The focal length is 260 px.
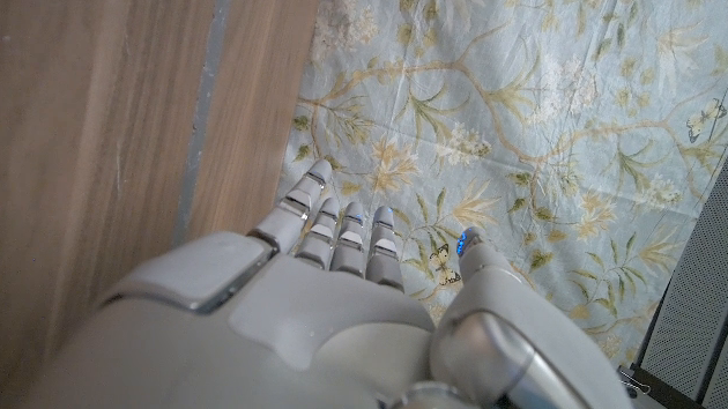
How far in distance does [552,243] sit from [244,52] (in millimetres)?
613

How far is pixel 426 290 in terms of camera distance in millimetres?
533

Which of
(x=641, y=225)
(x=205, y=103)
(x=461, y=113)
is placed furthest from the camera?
(x=641, y=225)

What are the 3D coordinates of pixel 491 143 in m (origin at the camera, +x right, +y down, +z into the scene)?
(0.243, -0.106, 0.489)

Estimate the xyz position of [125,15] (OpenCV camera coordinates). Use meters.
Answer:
(-0.124, -0.091, 0.139)

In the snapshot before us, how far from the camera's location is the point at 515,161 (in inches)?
19.40

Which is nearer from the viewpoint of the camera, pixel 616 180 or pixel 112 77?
pixel 112 77

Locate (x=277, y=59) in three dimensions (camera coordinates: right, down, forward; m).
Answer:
(-0.112, -0.174, 0.343)

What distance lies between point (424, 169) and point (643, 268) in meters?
0.534

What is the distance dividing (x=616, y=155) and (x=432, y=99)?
38.7 cm

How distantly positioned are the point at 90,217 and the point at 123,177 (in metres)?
0.026

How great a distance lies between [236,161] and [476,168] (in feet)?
1.376

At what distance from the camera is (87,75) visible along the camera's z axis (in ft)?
0.418

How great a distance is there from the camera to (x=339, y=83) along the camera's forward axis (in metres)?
0.469

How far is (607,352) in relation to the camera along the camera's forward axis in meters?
0.579

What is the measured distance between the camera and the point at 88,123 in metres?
0.132

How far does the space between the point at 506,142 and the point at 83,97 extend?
1.789 ft

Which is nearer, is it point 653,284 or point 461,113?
point 461,113

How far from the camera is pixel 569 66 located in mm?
475

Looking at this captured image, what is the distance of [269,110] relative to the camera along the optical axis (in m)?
0.357

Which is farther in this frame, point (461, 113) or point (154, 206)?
point (461, 113)

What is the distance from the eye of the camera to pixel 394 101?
477 mm

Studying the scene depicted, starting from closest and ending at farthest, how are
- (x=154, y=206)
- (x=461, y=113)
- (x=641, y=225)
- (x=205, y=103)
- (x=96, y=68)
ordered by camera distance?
(x=96, y=68) → (x=154, y=206) → (x=205, y=103) → (x=461, y=113) → (x=641, y=225)
